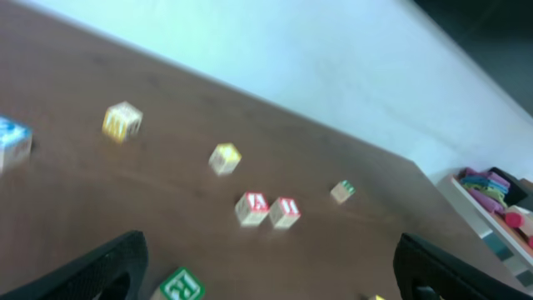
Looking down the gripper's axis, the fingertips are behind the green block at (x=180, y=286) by 7.9 centimetres.
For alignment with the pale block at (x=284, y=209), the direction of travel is right.
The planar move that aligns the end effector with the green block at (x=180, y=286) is 7.2 centimetres to the left and 12.6 centimetres down.
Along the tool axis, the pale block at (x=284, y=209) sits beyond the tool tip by 22.6 centimetres.
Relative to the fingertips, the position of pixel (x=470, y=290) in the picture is lower.
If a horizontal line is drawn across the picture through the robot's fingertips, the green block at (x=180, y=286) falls below it.
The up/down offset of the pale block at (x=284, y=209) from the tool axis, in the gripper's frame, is 16.3 centimetres down.
